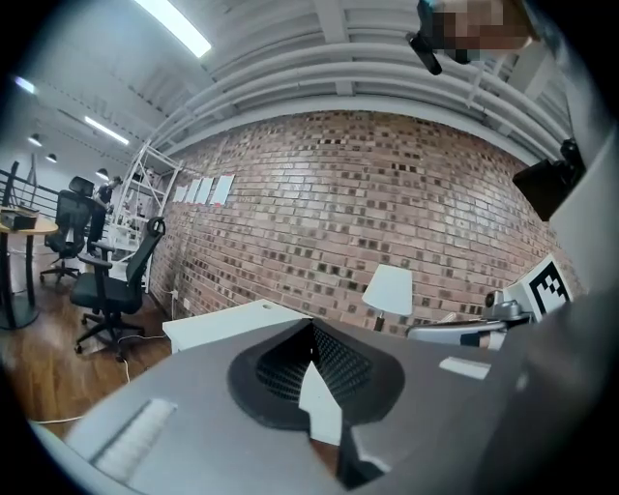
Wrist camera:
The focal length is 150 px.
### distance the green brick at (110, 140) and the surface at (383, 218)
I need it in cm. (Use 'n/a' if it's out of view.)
n/a

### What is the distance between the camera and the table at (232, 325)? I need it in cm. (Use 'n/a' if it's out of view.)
47.4 centimetres

